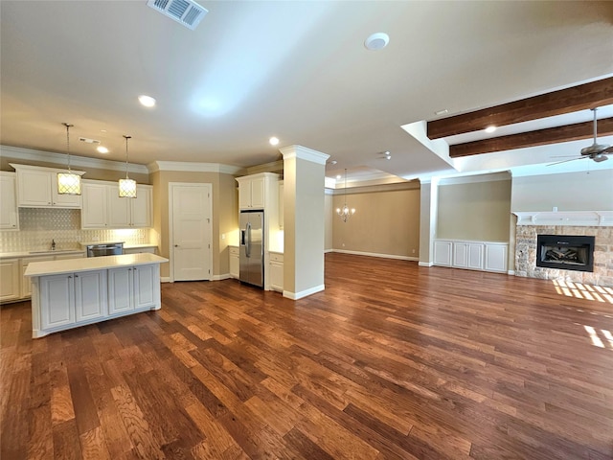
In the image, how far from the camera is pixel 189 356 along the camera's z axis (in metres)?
2.79

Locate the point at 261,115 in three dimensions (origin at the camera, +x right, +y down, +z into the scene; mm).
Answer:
(-555, -1426, 3191)

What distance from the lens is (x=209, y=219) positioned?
239 inches

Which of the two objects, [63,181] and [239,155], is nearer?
[63,181]

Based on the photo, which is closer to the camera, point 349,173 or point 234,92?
point 234,92

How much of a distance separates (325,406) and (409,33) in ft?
9.46

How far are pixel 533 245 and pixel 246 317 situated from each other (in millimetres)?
7286

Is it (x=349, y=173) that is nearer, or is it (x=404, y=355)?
(x=404, y=355)

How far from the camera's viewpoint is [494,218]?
7.29 m

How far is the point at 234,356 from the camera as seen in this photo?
2803mm

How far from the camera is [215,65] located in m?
2.17

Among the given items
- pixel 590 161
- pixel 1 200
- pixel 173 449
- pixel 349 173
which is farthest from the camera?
pixel 349 173

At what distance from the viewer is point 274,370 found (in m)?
2.56

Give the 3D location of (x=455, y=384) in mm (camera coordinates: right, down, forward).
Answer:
(1372, 1425, 2359)

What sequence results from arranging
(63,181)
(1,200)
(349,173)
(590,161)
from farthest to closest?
(349,173)
(590,161)
(1,200)
(63,181)

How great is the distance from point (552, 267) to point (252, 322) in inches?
290

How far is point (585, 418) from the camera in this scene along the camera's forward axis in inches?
77.0

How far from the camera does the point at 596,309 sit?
14.1 feet

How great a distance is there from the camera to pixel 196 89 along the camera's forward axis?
2.59m

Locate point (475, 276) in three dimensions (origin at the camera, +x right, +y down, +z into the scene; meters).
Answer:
(4.45, 1.22, 6.74)

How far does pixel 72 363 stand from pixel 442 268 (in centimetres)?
835

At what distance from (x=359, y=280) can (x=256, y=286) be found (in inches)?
100

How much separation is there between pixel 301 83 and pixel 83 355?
369cm
